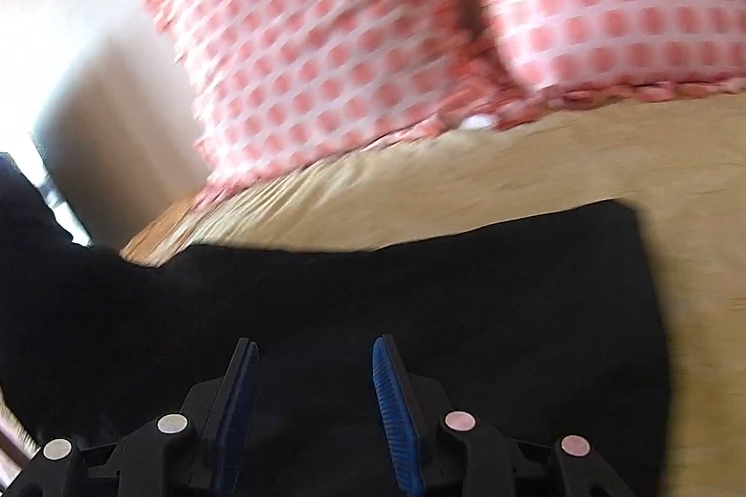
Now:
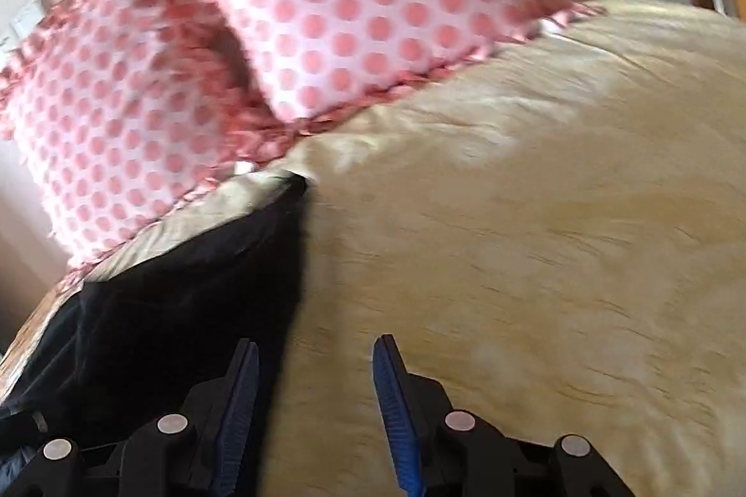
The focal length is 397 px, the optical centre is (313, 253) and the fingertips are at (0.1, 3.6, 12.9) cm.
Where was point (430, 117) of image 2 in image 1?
[713, 138]
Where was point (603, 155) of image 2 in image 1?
out of view
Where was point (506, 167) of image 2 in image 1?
out of view
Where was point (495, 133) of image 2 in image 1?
out of view
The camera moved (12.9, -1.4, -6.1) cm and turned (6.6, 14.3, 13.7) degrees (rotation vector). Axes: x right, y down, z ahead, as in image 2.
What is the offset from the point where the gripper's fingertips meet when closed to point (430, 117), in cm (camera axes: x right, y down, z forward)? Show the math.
In image 1: (713, 138)
Lens distortion: too large to triangulate
Depth by eye ≈ 31.5 cm
Right of the camera ≈ 10.1 cm
Down from the camera ≈ -11.7 cm
From the fingertips = (right, down, depth) - fingertips = (10.1, -11.7, 31.5) - (0.1, 3.6, 12.9) = (10.0, -15.3, 18.6) cm
Between the fingers? no
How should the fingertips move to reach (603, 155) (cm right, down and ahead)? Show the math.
In image 1: out of view, so can't triangulate
Depth by eye ≈ 16.6 cm
Right of the camera ≈ 15.6 cm
Down from the camera ≈ -5.3 cm
From the fingertips = (right, down, depth) - fingertips = (15.6, -5.3, 16.6) - (0.1, 3.6, 12.9) = (15.5, -8.9, 3.7) cm
Between the fingers? no
